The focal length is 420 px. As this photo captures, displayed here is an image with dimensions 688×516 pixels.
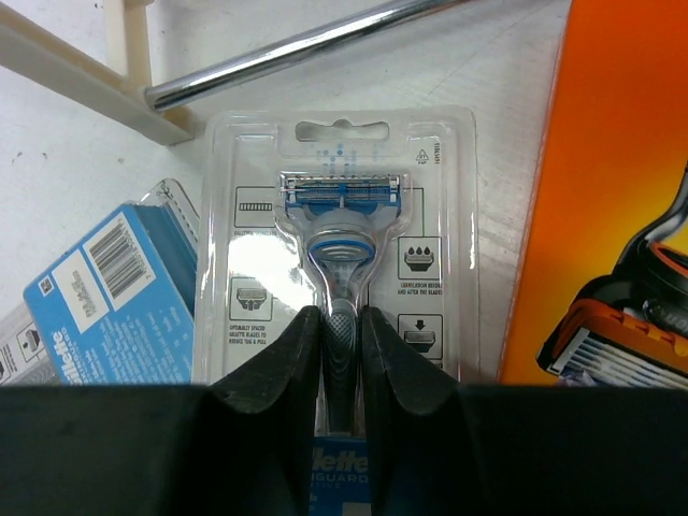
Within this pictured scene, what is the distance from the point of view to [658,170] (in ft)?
0.389

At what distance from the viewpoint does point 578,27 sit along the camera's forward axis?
0.130m

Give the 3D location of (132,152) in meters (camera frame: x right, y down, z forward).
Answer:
(-0.102, -0.051, 0.206)

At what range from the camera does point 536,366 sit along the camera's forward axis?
124 millimetres

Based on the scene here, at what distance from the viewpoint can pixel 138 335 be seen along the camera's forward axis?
16.7cm

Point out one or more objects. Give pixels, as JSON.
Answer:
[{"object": "clear blister pack", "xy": [338, 184]}]

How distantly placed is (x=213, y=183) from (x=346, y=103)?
6.3 centimetres

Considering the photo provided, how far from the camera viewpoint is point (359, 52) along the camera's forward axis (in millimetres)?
175

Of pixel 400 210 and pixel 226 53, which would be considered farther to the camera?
pixel 226 53

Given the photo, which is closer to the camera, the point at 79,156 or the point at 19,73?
the point at 19,73

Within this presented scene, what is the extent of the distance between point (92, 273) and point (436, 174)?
0.146 m

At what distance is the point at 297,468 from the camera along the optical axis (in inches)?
2.62

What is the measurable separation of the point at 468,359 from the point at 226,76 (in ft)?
0.447

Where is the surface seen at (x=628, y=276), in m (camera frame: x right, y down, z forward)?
(0.081, 0.006, 0.119)

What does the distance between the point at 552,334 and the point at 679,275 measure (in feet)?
0.121

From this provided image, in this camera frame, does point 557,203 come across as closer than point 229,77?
Yes

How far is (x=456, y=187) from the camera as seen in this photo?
0.157 metres

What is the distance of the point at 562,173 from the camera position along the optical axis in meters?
0.127
